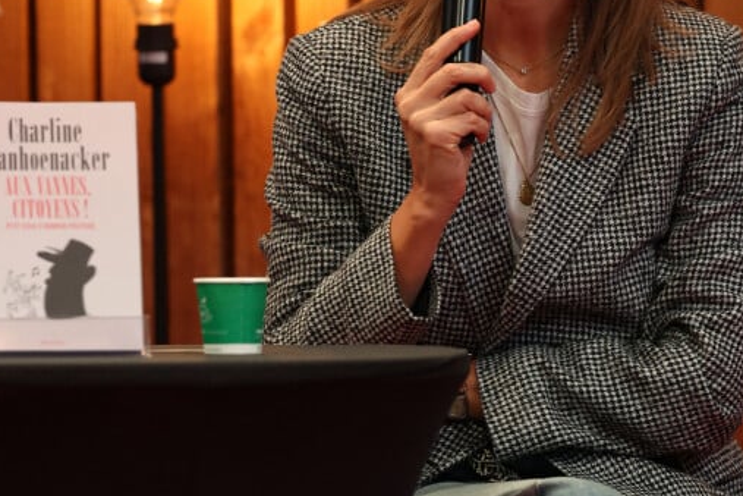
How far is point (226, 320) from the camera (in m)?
4.631
